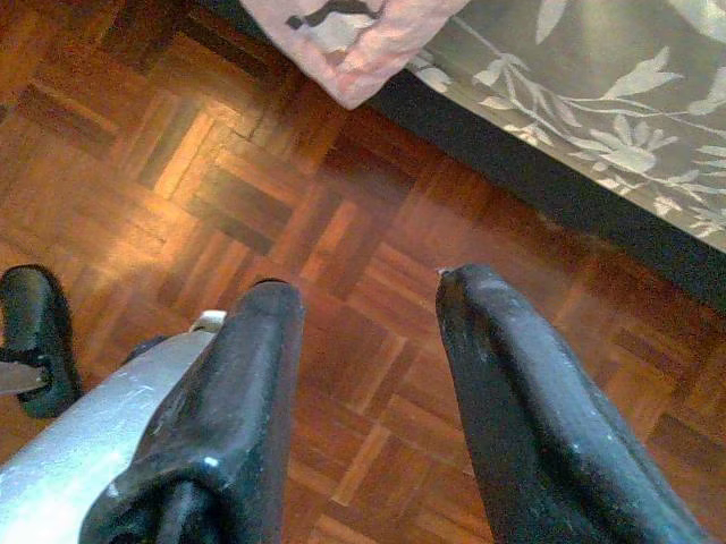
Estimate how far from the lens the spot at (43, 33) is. It's 23.5 in away.
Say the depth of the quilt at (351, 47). 16.1 in from the camera.
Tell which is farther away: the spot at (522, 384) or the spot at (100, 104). It's the spot at (100, 104).
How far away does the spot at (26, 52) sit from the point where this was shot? Somewhere near 23.5 in.
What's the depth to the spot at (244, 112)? It's about 24.8 in away.
